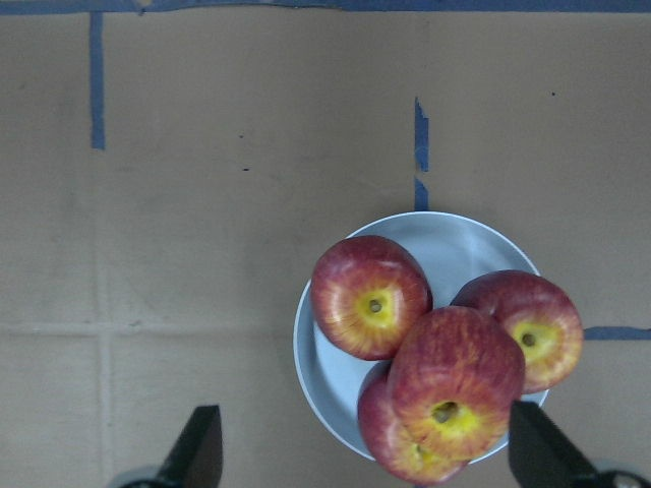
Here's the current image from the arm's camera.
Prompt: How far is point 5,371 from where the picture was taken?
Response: Around 34.9 cm.

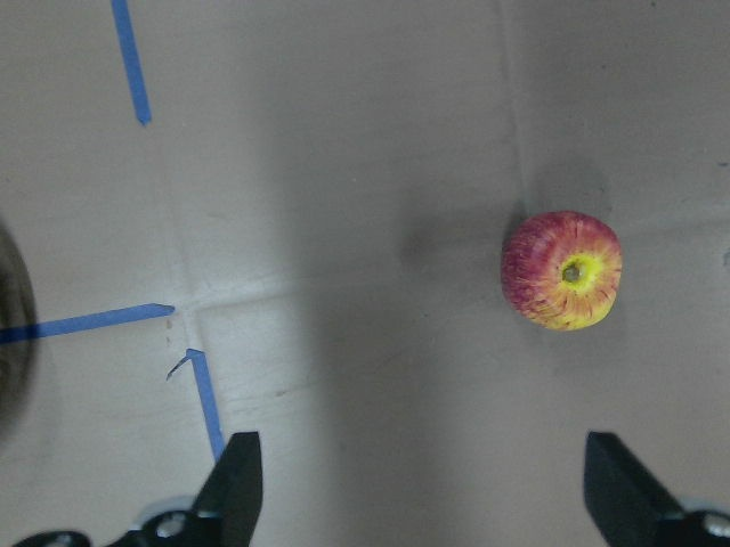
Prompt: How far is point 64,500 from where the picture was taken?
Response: Around 35.9 cm.

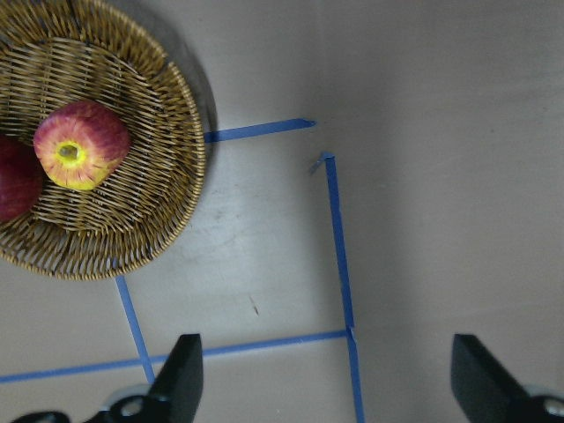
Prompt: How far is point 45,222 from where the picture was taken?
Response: Around 40.5 cm.

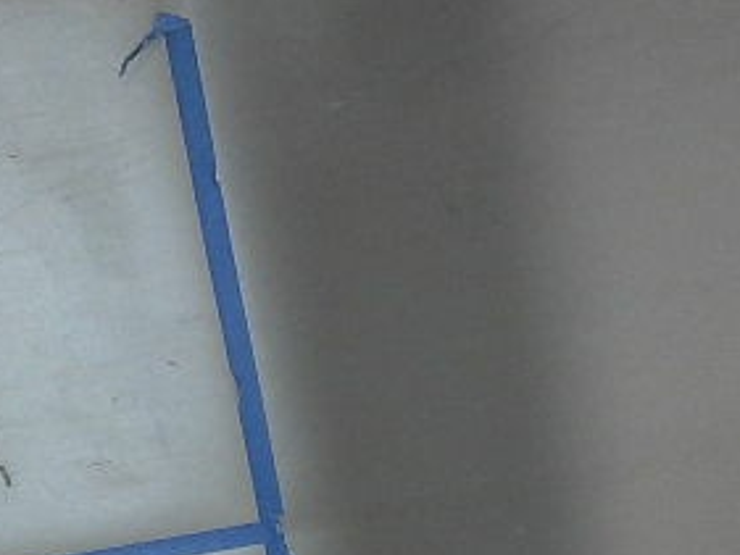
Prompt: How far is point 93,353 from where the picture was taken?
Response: Around 45.1 cm.

